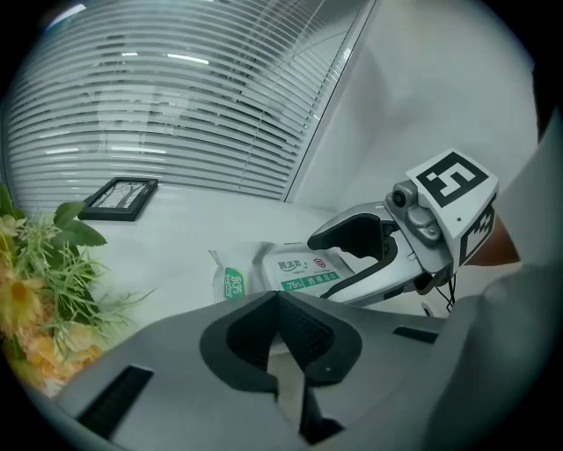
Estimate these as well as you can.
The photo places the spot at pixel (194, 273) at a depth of 5.5 in.
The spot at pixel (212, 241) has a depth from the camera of 7.6 in.
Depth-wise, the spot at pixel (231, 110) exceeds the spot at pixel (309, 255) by 3.6 in.
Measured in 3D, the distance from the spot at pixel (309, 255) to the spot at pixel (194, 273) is 5.7 in.
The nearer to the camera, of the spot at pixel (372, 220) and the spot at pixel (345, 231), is the spot at pixel (372, 220).
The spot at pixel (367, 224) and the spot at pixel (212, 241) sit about 8.8 in from each other.
